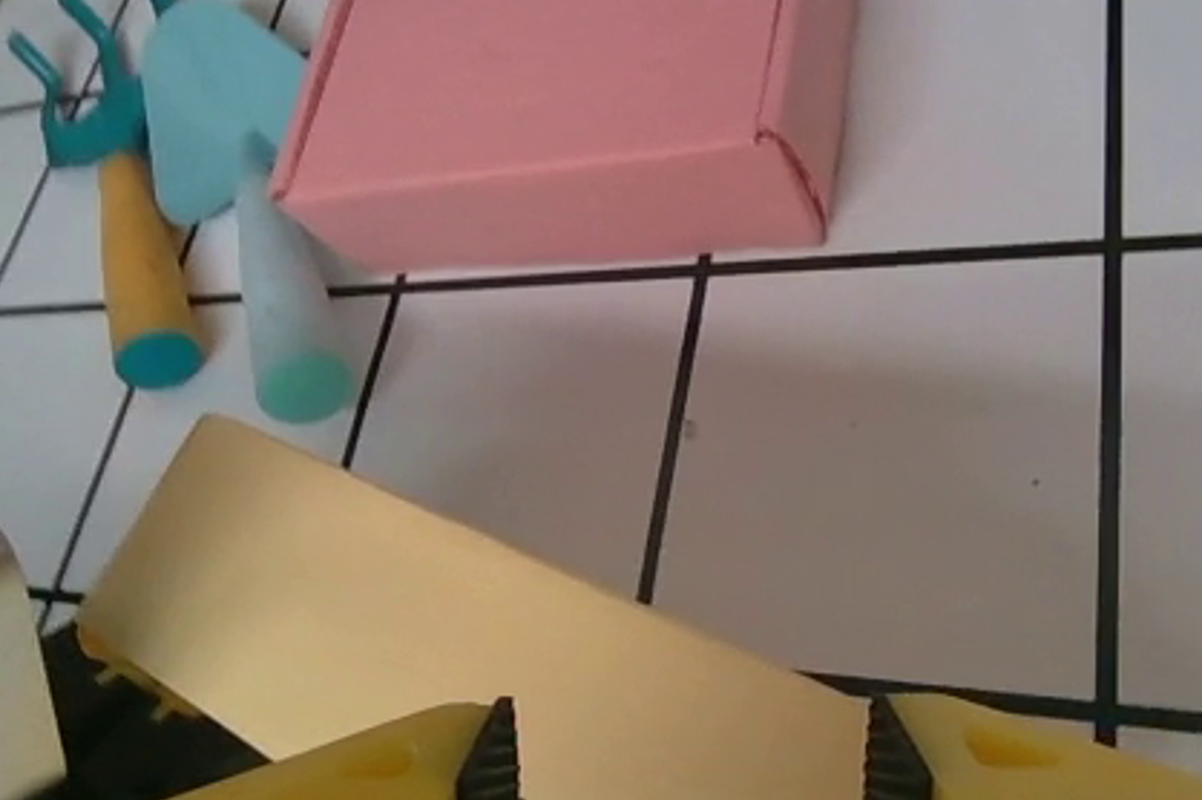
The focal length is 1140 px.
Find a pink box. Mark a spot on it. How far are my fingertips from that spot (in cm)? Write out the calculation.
Where the fingertips would meet: at (691, 759), depth ≈ 9.3 cm
Pink box: at (582, 67), depth ≈ 28.6 cm
Forward = object depth − fingertip depth = 28.6 − 9.3 = 19.3 cm
Right of the fingertips ≈ -2.3 cm
Down from the fingertips ≈ -10.3 cm
Straight-line distance = √(forward² + right² + down²) = √(19.3² + (-2.3)² + (-10.3)²) = 22.0 cm
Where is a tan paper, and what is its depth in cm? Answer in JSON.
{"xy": [312, 608], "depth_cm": 16.0}
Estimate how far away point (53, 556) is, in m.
0.350
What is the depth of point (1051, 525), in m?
0.230
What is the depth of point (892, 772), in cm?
8.9
